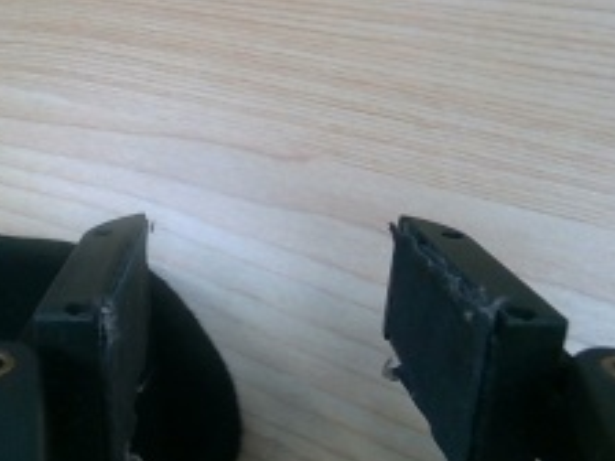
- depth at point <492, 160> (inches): 6.6
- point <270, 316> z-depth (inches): 5.8
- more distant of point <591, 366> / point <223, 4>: point <223, 4>
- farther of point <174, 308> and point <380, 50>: point <380, 50>
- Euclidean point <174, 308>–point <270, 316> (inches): 1.0
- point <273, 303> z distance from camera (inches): 5.9
